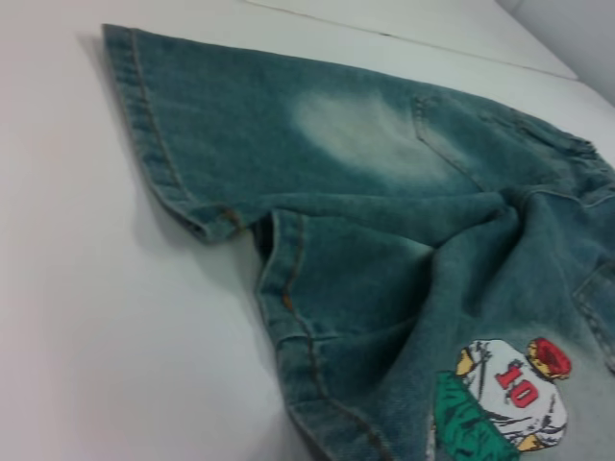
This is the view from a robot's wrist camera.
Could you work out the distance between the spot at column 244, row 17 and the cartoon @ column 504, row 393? 34.9 cm
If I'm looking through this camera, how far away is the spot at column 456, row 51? 70.8 cm
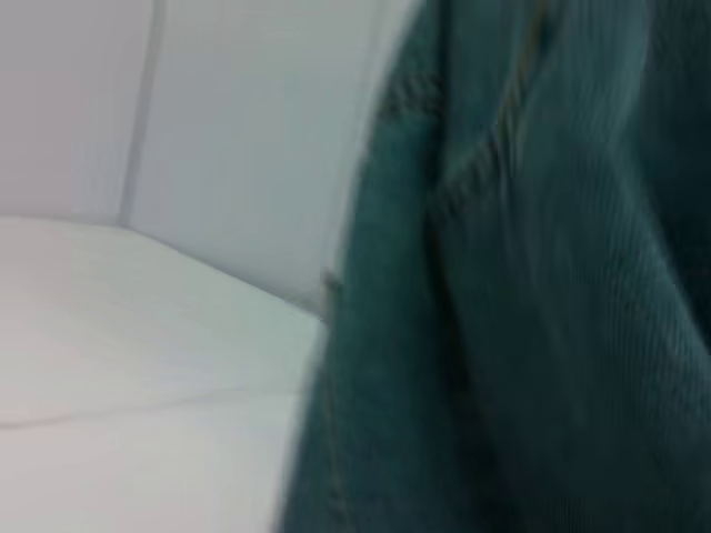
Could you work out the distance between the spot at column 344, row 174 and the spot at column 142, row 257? 30.1 cm
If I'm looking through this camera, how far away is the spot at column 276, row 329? 74.2 cm
